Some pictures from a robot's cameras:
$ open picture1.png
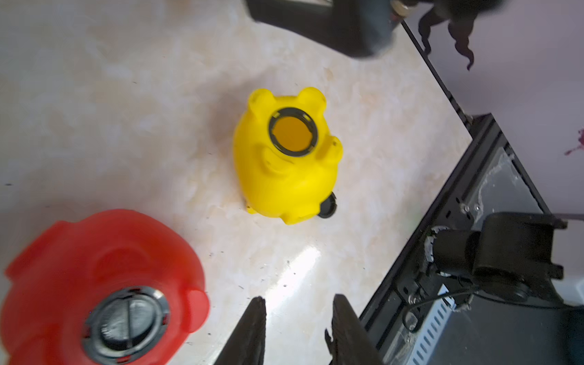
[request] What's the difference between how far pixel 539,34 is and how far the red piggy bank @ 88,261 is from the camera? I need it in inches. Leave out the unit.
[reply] 9.2
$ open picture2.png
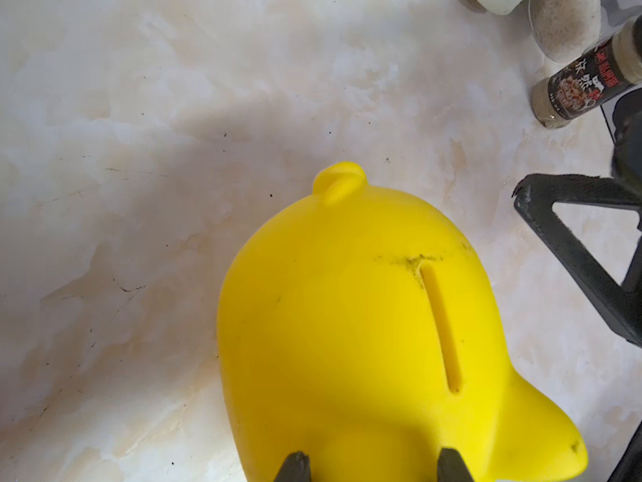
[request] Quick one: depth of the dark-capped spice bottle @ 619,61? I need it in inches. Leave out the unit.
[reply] 9.4
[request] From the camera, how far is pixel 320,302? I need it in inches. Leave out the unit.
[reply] 4.0
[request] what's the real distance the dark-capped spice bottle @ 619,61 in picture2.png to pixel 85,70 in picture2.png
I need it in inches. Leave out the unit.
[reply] 11.8
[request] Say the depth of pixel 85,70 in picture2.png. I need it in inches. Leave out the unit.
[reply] 6.8
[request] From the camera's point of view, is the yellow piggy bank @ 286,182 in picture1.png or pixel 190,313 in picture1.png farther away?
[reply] yellow piggy bank @ 286,182 in picture1.png
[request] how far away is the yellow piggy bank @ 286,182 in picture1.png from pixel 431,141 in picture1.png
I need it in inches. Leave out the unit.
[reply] 13.3
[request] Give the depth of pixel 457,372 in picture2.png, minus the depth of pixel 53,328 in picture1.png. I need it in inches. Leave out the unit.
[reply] -1.1
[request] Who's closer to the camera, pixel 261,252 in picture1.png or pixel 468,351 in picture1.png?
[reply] pixel 261,252 in picture1.png
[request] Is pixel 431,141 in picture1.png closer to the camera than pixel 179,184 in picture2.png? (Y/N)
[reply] N
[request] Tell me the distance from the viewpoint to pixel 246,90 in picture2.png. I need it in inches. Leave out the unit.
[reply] 7.9
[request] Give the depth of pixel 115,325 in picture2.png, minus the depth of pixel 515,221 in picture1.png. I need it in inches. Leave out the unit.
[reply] -3.8
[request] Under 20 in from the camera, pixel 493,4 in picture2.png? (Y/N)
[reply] Y
